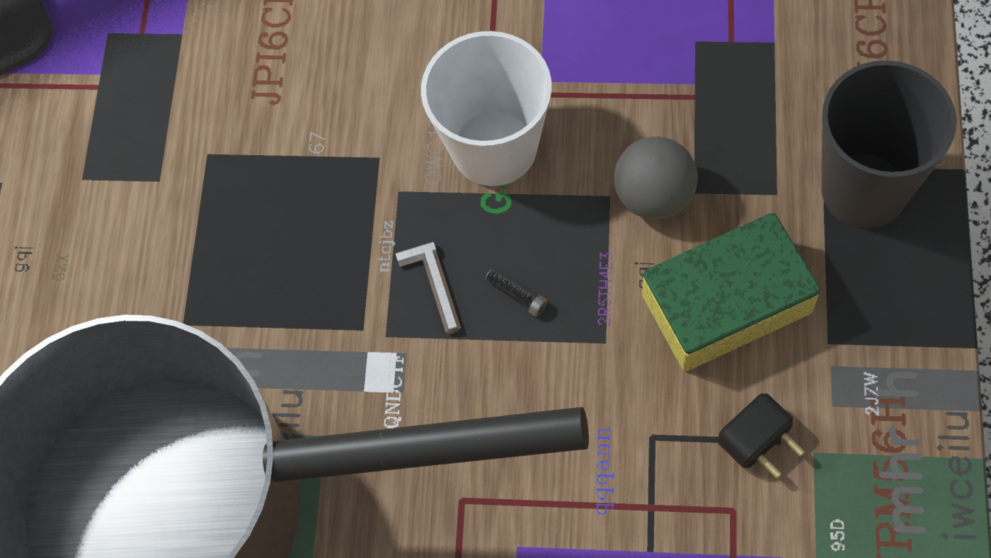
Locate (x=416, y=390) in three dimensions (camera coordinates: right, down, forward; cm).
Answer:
(-4.7, 6.7, 93.5)

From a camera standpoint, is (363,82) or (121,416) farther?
(363,82)

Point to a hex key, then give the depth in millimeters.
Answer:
(434, 282), 953 millimeters

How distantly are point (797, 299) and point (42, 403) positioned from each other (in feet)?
1.45

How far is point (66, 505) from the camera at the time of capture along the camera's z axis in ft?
3.01

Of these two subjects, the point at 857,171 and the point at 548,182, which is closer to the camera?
the point at 857,171

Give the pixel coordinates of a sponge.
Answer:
[730, 291]

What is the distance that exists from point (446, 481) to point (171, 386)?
0.18 metres

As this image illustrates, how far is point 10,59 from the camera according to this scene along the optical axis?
3.391 ft

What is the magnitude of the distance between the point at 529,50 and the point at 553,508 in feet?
0.89

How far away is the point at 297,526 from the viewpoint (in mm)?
906

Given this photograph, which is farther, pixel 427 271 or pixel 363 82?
pixel 363 82

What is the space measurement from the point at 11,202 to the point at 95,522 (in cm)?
22.5

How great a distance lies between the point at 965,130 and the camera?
1894mm

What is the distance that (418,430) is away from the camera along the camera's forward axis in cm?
81.2

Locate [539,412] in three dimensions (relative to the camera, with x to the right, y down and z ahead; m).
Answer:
(0.023, 0.069, 0.802)

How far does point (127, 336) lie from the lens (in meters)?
0.88

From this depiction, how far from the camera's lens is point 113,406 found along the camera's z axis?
3.081 ft

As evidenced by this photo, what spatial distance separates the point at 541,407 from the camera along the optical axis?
3.038ft
